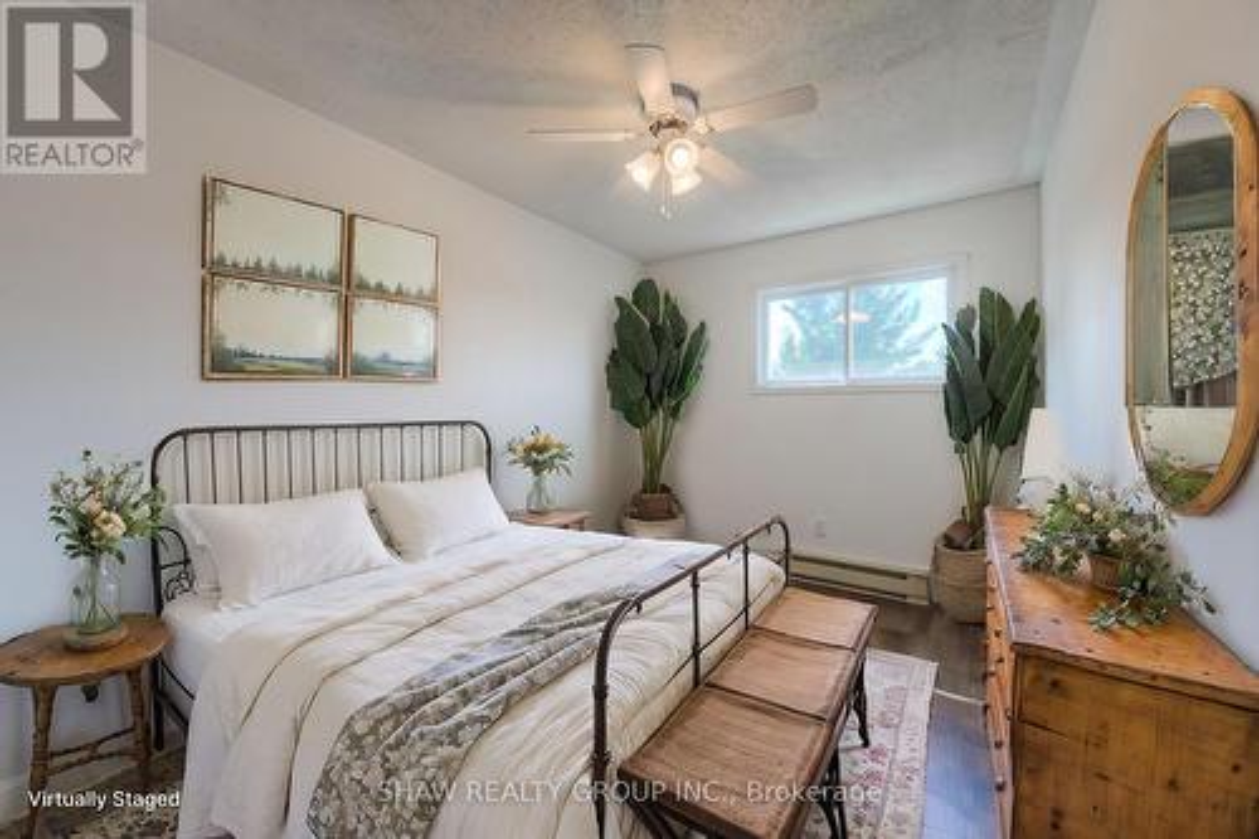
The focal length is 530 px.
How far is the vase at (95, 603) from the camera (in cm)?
174.1
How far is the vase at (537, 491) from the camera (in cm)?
356.4
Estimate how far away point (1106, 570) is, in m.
1.390
